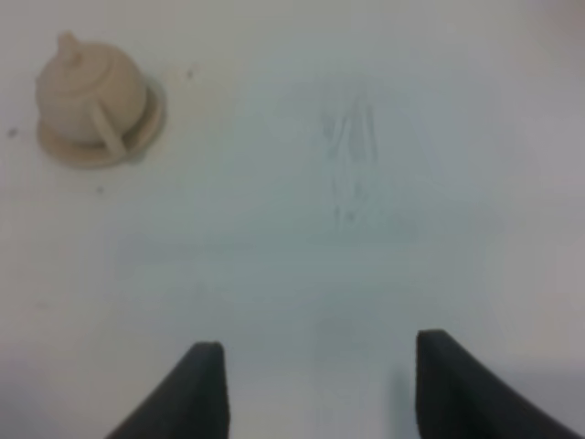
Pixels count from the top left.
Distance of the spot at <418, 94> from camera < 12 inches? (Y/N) N
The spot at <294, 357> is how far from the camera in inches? 14.3 inches
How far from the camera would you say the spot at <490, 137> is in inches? 18.0 inches
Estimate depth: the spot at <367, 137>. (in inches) 18.4 inches
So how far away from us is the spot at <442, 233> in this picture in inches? 16.0 inches
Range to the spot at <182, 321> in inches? 15.2 inches
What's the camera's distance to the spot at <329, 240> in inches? 16.2 inches
